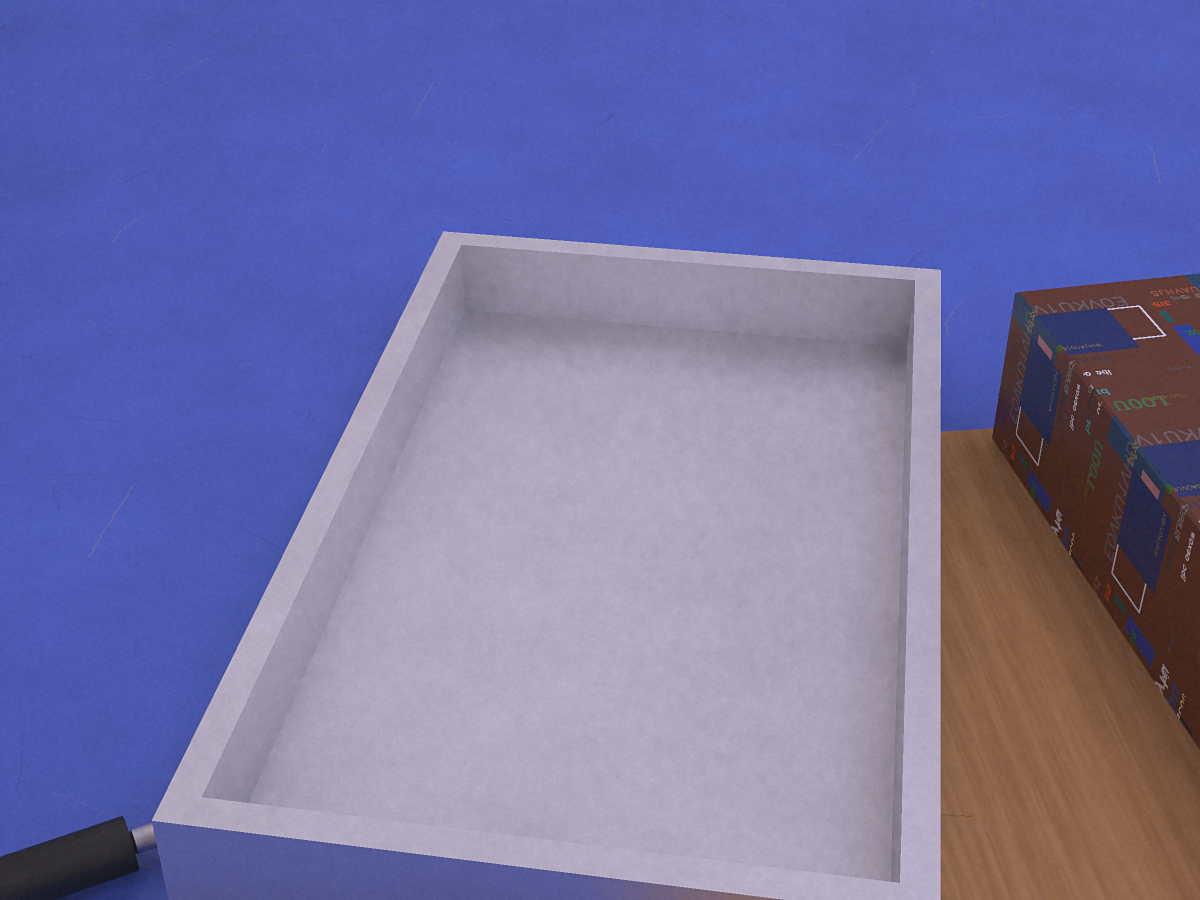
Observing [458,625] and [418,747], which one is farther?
[458,625]

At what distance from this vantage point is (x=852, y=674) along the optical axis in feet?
1.395

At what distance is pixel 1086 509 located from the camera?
0.453 metres

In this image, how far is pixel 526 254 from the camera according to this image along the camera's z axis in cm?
55.2

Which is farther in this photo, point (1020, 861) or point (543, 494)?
point (543, 494)

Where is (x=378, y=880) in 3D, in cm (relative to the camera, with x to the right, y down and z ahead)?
(-4.5, 8.8, 35.3)

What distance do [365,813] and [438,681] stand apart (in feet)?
0.147

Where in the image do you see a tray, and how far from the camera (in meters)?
[600,599], 0.448 meters

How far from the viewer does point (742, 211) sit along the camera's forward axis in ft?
2.076

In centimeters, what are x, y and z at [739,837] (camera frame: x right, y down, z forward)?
(3.1, 8.5, 38.2)

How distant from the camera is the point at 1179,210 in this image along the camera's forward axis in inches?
24.95

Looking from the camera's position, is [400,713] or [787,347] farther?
[787,347]

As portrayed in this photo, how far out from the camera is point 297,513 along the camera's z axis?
48.5 centimetres

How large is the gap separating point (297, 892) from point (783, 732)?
0.119 meters

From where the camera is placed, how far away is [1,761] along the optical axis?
16.00 inches

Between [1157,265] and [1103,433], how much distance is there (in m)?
0.184

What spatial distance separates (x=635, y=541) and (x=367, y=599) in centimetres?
7.4

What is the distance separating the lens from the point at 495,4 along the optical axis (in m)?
0.801
